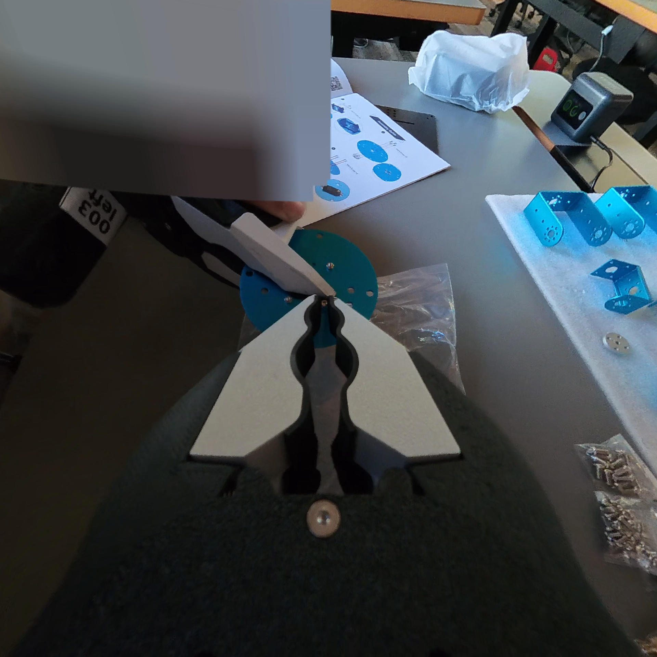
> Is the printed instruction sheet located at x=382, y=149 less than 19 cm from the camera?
no
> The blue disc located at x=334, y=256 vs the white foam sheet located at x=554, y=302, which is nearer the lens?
the blue disc
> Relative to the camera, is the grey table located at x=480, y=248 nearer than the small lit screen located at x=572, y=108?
yes
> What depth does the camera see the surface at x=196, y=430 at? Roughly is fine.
7 cm
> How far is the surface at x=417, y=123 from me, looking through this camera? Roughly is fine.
41 cm
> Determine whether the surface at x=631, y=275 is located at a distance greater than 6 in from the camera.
yes
